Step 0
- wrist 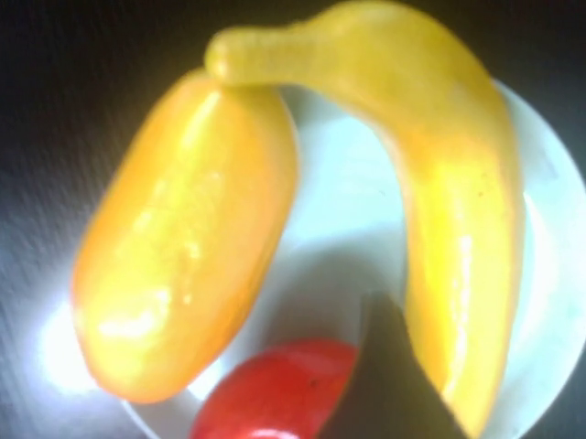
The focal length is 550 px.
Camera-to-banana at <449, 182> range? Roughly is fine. 6 inches
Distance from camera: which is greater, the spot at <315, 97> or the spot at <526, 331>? The spot at <526, 331>
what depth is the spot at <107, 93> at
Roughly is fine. 8 inches
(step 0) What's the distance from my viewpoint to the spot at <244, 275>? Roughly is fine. 7 inches
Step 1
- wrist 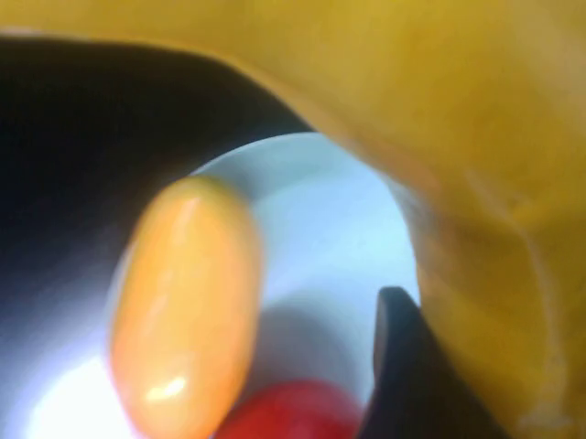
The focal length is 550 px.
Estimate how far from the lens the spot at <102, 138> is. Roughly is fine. 9 inches
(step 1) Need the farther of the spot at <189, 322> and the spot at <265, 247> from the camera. The spot at <265, 247>
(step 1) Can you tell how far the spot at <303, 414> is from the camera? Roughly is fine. 9 inches
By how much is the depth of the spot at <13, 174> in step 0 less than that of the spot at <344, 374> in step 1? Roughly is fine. 3 inches
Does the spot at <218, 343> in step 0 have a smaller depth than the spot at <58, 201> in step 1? Yes
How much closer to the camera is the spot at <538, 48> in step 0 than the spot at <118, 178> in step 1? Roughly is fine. 2 inches
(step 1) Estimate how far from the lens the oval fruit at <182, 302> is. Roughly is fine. 8 inches
